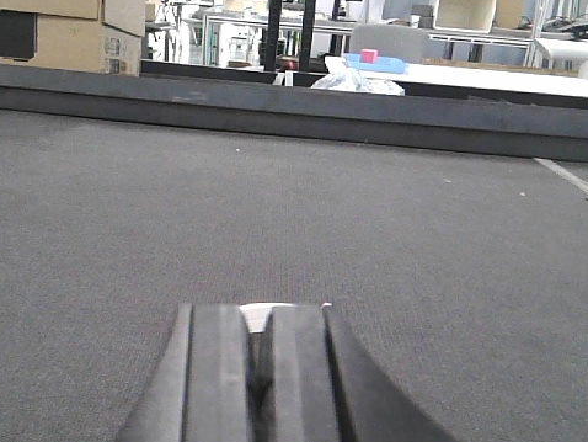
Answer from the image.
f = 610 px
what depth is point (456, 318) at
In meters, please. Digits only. 0.498
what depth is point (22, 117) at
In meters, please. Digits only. 0.970
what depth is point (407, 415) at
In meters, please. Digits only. 0.086
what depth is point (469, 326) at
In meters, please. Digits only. 0.487
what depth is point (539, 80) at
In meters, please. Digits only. 2.432
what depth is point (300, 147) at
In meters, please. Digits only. 0.950
